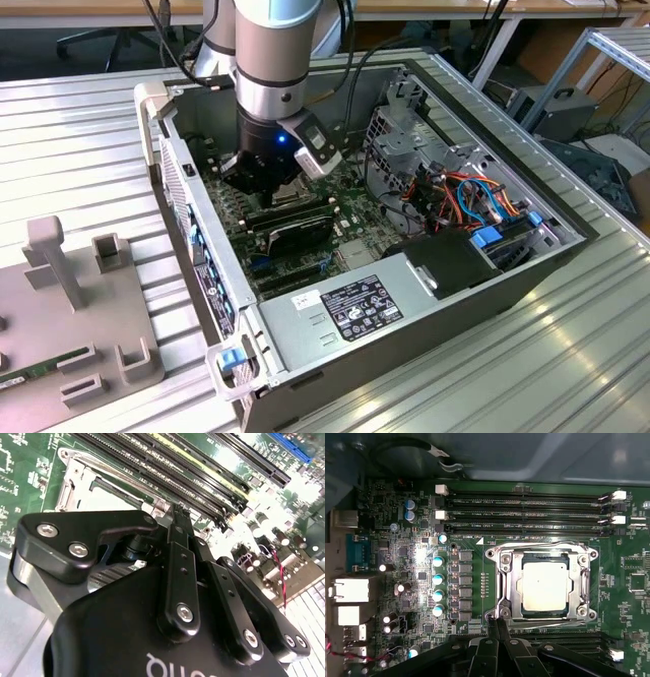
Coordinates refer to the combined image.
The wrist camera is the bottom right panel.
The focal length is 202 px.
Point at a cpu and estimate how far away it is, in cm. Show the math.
Pixel: (545, 585)
Opposite edges: (542, 562), (542, 611)
Span in pixels = 611 - 562 = 49 px
Real span ≈ 4.3 cm
Distance = focal length * real span / span in pixels = 202 * 4.3 / 49 = 17.7 cm
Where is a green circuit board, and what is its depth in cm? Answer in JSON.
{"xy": [467, 601], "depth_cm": 17.3}
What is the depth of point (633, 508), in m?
0.188
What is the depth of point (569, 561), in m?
0.177
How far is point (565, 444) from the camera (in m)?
0.120
